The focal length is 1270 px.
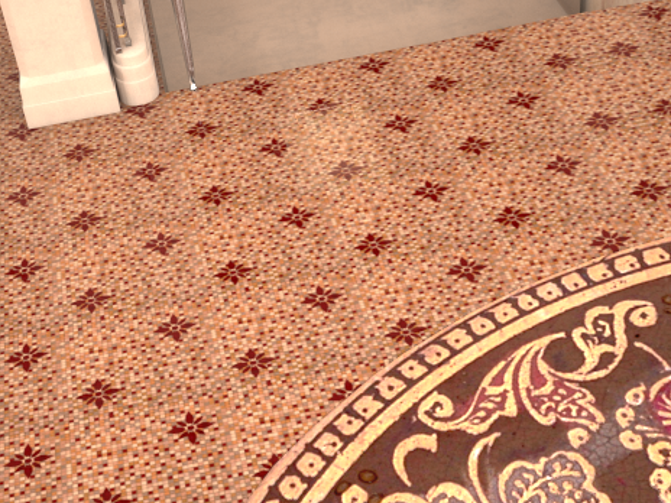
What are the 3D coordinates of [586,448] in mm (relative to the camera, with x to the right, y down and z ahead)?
(814, 642, 4145)

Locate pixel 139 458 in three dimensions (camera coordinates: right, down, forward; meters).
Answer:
(-0.66, 0.70, 4.27)

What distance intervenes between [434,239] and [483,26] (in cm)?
773

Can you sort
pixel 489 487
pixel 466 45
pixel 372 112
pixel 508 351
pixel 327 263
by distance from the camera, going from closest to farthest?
pixel 489 487 < pixel 508 351 < pixel 327 263 < pixel 372 112 < pixel 466 45

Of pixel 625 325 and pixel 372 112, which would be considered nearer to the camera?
pixel 625 325

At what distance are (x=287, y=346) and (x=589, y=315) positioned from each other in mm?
1101

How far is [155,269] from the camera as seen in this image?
508 cm

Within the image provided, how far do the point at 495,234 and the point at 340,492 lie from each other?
4.66 feet

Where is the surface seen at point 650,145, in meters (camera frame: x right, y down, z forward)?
(1.32, -0.44, 5.43)

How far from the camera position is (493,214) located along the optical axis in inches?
203

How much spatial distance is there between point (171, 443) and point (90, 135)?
2.08m

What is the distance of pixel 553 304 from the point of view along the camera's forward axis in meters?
4.71

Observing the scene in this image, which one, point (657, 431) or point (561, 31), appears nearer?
point (657, 431)

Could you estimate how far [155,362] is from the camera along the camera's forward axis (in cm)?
465

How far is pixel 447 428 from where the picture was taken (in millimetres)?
4266

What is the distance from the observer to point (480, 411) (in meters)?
4.32

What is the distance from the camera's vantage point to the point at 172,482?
164 inches

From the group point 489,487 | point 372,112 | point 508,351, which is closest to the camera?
point 489,487

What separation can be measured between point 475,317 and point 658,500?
3.40ft

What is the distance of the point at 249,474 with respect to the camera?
4172mm

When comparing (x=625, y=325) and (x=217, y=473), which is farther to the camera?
(x=625, y=325)

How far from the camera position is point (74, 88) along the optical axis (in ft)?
19.5

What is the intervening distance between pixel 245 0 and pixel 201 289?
8833 millimetres
